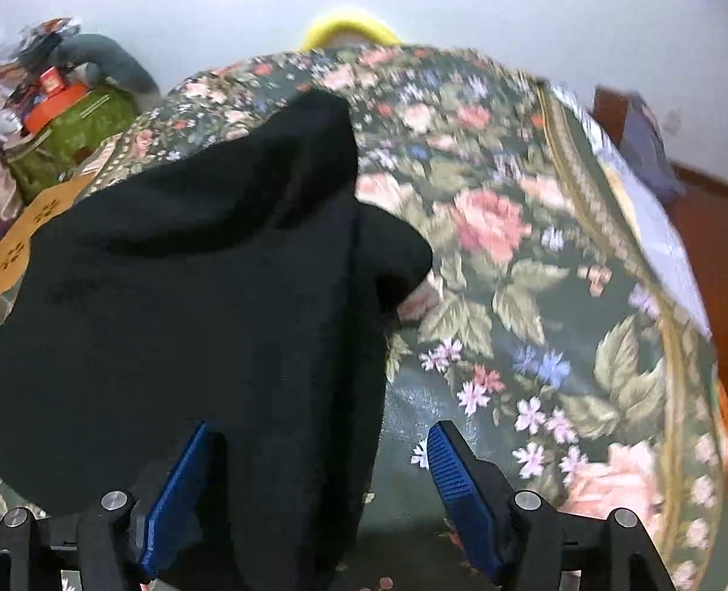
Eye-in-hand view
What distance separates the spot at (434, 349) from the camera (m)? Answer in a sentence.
From where the picture was taken, the spot at (434, 349) is about 0.154 meters away.

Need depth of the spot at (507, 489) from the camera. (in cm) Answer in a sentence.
The distance from the camera to the spot at (507, 489) is 7.6 centimeters.

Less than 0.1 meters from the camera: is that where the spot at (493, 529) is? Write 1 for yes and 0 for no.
1

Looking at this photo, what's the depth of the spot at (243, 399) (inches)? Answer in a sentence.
In camera coordinates, the spot at (243, 399) has a depth of 4.7 inches.

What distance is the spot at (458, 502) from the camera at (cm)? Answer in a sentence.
The camera is separated from the spot at (458, 502) by 8.1 centimeters.

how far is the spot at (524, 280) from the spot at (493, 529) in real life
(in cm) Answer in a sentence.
Measured in 3D, the distance from the spot at (493, 529) to the spot at (524, 280) is 13.3 centimeters.

